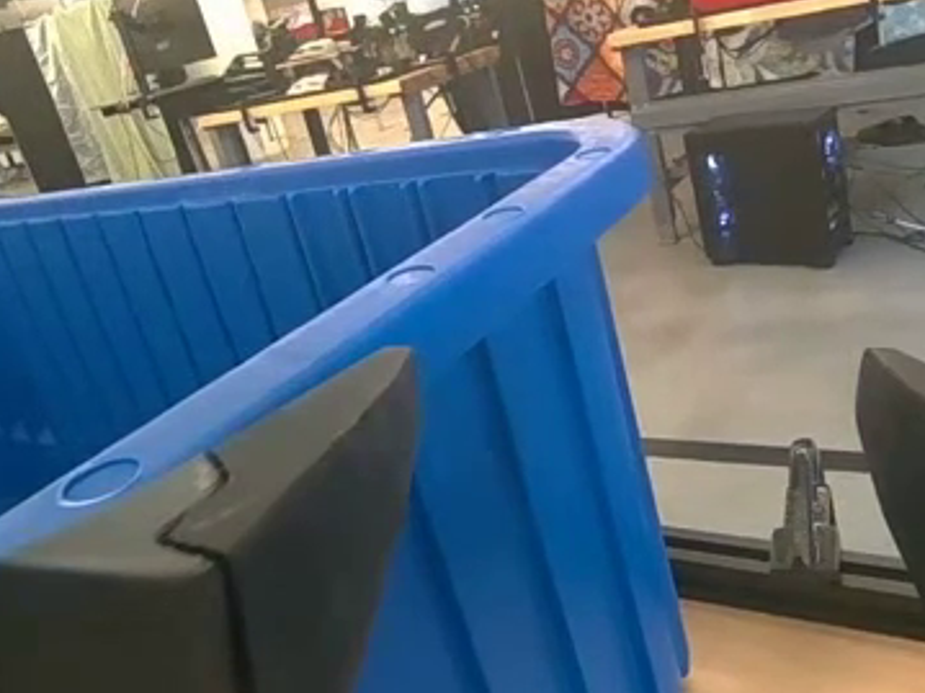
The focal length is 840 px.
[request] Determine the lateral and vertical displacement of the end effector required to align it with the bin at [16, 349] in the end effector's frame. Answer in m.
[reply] Go 0.295 m left and 0.140 m down.
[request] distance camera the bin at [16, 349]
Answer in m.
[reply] The bin at [16, 349] sits about 0.424 m away.
